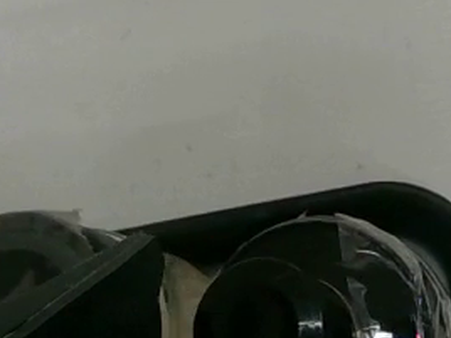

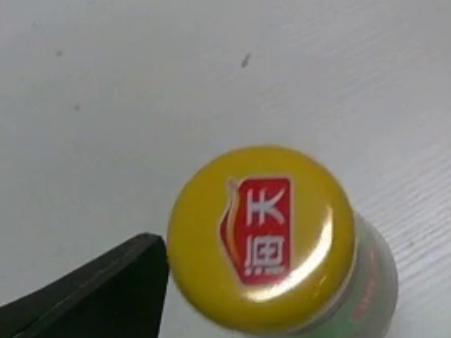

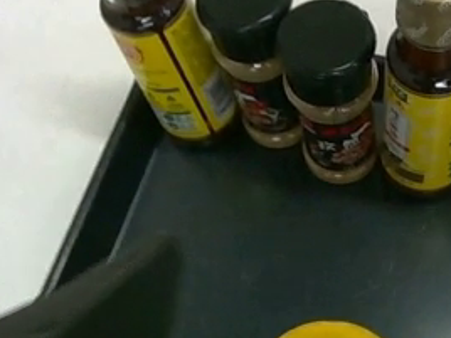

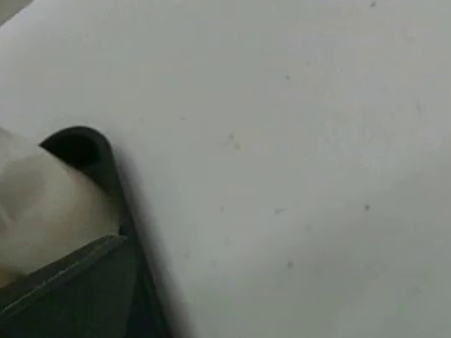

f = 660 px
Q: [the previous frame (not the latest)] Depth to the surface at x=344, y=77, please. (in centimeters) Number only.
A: 25.5
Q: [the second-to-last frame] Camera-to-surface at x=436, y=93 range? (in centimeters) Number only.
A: 24.1
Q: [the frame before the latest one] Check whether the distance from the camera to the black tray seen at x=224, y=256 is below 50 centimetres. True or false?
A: True.
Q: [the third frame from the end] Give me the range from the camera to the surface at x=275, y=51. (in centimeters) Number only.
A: 33.2
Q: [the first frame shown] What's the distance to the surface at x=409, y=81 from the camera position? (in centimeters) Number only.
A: 26.9
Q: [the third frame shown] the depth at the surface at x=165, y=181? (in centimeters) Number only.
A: 36.8
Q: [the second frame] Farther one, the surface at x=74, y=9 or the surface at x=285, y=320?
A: surface at x=74, y=9
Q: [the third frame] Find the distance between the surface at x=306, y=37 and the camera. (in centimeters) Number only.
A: 26.0
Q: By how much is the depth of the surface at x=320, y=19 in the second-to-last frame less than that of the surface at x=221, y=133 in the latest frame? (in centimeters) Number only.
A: 11.2
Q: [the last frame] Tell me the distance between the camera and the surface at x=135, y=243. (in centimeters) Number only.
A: 36.1
